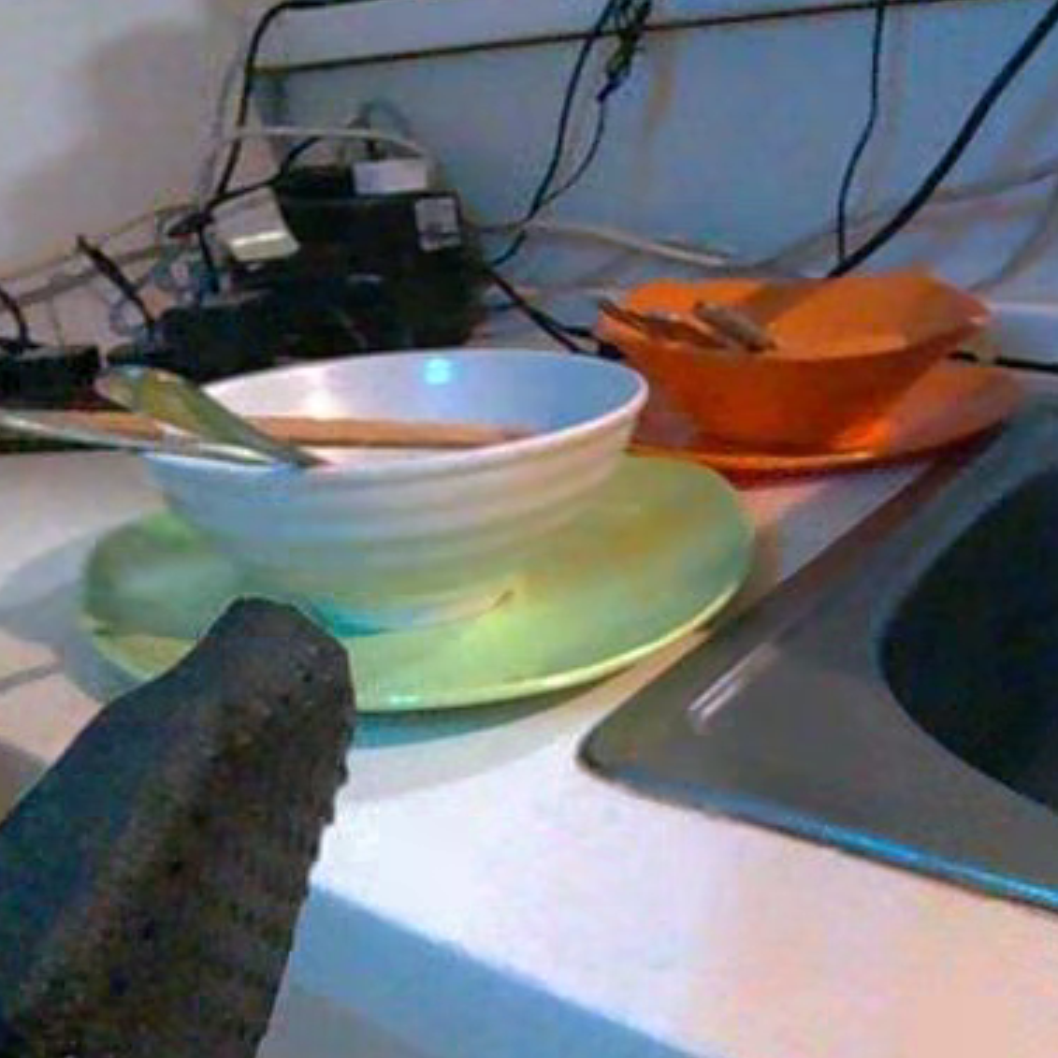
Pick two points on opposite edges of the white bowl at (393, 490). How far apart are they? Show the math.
Physical size ≈ 12.3 cm
Endpoints: (177, 512), (613, 468)
Size in the image = √((613 − 177)² + (512 − 468)²) = 438 px
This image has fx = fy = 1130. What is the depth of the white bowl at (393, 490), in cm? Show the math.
Distance from the camera = focal length × physical size ÷ size in the image = 1130 × 12.3 ÷ 438 = 31.7 cm
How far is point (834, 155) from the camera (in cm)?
64.6
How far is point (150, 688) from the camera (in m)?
0.080
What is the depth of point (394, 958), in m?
0.237
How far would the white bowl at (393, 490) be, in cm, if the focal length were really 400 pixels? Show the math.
Distance from the camera = focal length × physical size ÷ size in the image = 400 × 12.3 ÷ 438 = 11.2 cm
